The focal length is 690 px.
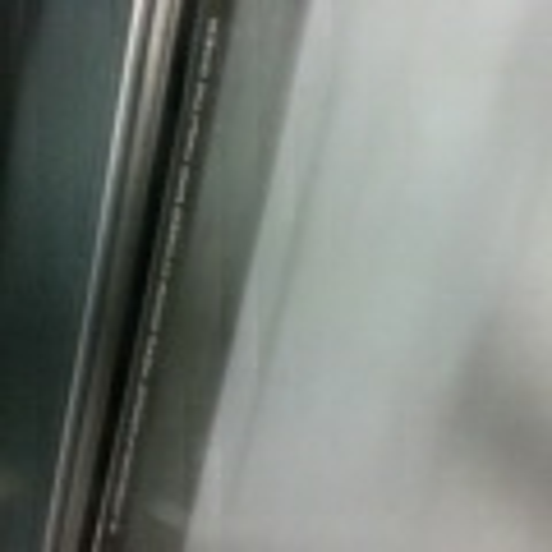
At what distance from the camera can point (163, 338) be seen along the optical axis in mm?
229

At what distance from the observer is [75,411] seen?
21.7 centimetres

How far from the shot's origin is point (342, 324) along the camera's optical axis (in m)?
0.203

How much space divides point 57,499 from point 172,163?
0.114 meters

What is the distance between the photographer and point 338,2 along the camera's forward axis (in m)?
0.194

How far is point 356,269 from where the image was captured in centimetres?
19.9

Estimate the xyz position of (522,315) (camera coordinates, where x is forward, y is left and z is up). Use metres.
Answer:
(0.180, -0.058, -0.004)

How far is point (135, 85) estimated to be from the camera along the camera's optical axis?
0.190m

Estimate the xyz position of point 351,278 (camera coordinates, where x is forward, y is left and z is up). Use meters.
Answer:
(0.200, -0.015, 0.006)

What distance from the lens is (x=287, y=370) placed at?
0.699 feet

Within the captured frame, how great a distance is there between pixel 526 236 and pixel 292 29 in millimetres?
88

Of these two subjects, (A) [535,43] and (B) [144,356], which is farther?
(B) [144,356]

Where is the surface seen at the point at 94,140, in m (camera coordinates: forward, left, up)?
(0.198, 0.058, 0.045)

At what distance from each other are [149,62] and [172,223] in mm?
49

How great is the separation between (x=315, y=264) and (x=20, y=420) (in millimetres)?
109

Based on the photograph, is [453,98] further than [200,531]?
No

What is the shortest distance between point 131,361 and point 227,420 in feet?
0.122

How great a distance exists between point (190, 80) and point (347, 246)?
6.8cm

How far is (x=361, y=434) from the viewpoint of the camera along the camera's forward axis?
0.205 m

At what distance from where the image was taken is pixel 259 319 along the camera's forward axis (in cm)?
21.5
